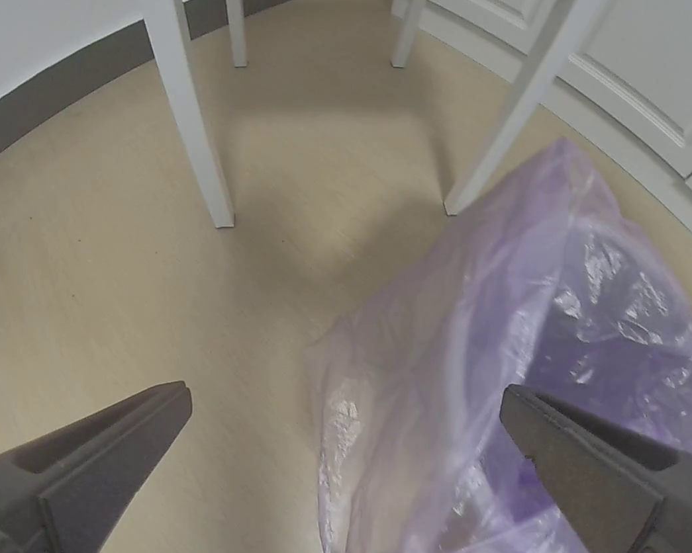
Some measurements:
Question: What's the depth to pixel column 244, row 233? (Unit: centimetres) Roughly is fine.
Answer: approximately 44cm

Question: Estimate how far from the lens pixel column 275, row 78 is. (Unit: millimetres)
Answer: approximately 551mm

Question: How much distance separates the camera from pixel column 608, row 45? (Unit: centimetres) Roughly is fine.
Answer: approximately 44cm

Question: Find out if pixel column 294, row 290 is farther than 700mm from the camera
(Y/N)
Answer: N

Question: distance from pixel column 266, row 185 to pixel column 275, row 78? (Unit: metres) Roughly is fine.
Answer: approximately 0.25m

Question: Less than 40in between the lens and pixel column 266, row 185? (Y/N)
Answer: Y

